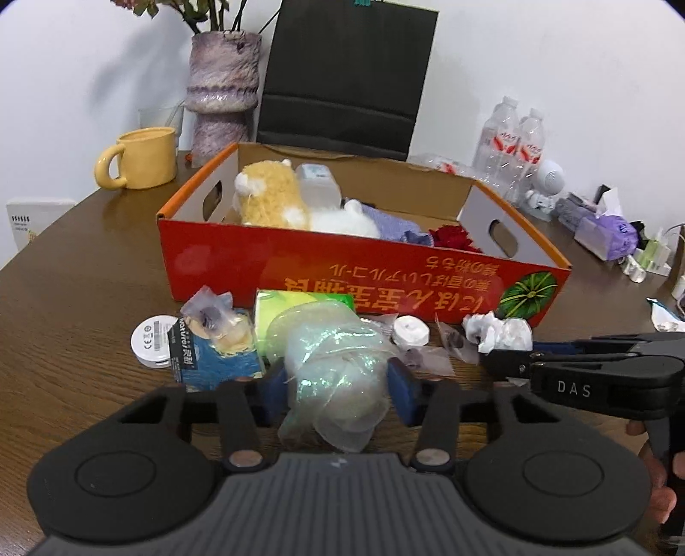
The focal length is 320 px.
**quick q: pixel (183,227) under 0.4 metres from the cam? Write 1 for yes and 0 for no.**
1

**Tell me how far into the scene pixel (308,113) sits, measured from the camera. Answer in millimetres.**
459 millimetres

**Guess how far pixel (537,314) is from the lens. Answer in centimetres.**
25.4 centimetres

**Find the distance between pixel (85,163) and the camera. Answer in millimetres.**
585 millimetres

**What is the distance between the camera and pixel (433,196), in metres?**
0.415 metres

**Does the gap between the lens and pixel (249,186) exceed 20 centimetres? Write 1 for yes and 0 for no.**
1

